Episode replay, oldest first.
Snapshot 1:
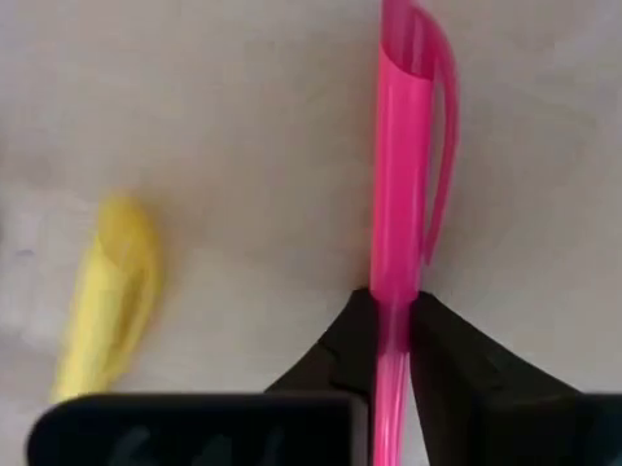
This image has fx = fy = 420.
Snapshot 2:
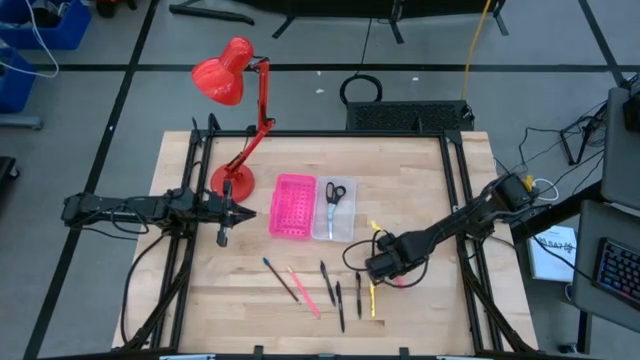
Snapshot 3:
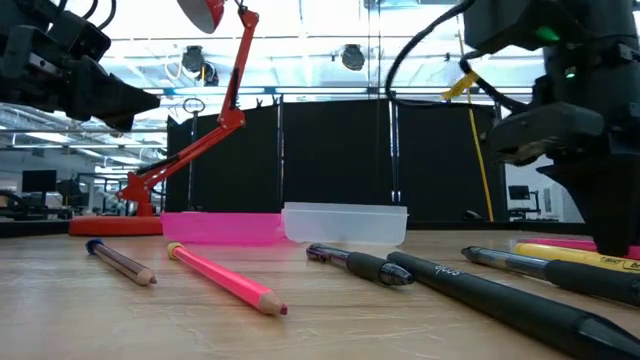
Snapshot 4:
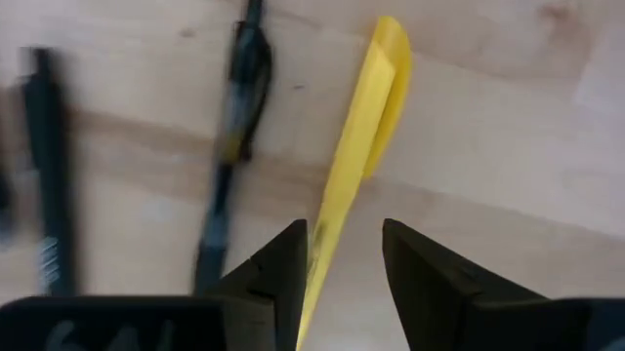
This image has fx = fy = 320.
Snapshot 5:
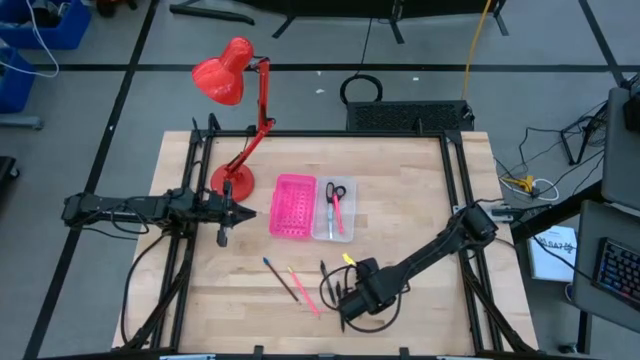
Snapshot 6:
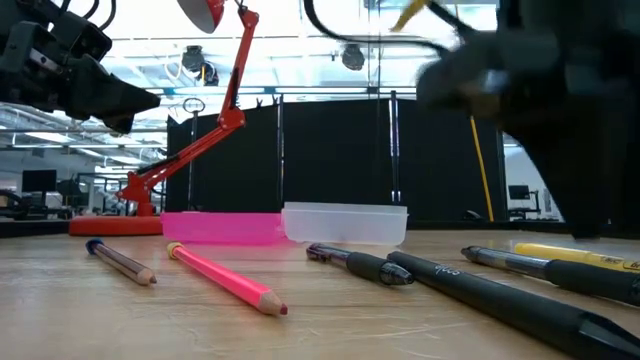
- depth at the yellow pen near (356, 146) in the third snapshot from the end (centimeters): 11.1
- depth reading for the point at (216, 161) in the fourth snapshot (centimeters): 11.5
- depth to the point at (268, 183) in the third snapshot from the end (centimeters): 11.9
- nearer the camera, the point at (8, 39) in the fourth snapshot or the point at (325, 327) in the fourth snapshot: point at (8, 39) in the fourth snapshot
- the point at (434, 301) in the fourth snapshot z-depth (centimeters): 6.7
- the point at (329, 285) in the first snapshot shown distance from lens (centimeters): 10.6
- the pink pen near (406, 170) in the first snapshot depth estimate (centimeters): 9.0
